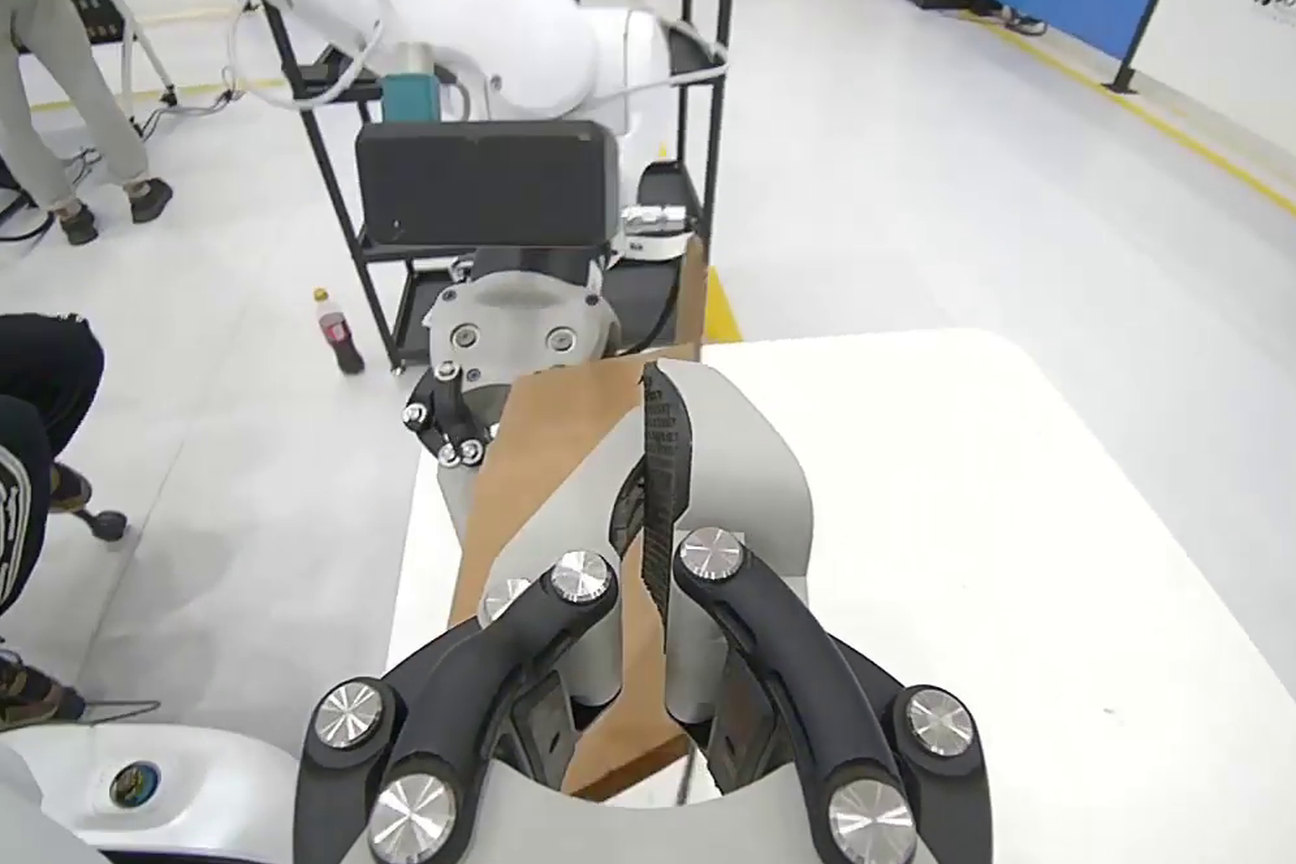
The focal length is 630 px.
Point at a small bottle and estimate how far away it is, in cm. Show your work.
Position in the image: (335, 327)
Edge pixels: (315, 289), (357, 373)
Apparent span = √((357 - 315)² + (373 - 289)²) = 94 px
Real span ≈ 22.4 cm
Distance from the camera = focal length × real span / apparent span = 630 × 22.4 / 94 = 150.1 cm
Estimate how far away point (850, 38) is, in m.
3.389
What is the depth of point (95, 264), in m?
2.005
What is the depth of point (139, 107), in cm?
277.0
